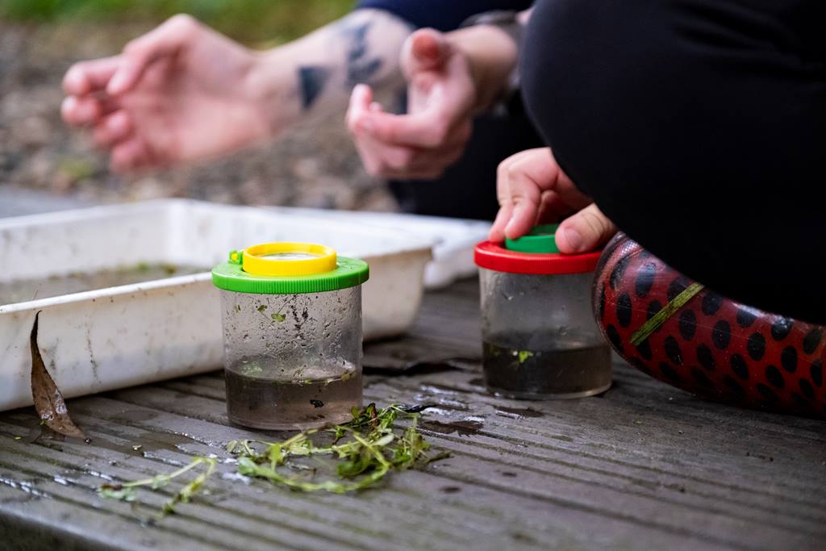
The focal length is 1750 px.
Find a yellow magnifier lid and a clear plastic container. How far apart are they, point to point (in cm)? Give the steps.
Yellow magnifier lid: pixel (286, 260), depth ≈ 81.4 cm
Clear plastic container: pixel (291, 336), depth ≈ 82.4 cm
Offset across the image ≈ 3.6 cm
Depth offset = 82.4 - 81.4 = 1.0 cm
Straight-line distance = √(offset across the image² + depth offset²) = √(3.6² + 1.0²) = 3.7 cm
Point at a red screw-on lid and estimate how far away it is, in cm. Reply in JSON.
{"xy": [532, 261], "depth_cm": 86.4}
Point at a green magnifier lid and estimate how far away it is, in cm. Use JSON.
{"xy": [536, 240], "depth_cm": 87.7}
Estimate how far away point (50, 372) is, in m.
0.864
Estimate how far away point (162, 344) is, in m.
0.906
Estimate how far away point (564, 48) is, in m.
0.747
